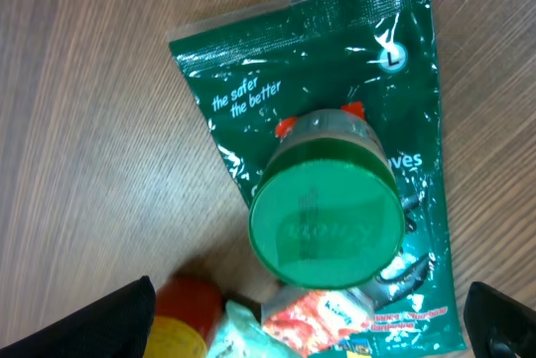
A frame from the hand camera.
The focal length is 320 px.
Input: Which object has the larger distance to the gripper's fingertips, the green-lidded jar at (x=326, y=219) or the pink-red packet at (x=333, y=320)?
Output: pink-red packet
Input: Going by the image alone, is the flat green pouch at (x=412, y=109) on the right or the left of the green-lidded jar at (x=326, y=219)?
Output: right
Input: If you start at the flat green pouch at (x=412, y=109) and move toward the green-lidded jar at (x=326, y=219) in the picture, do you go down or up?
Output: down
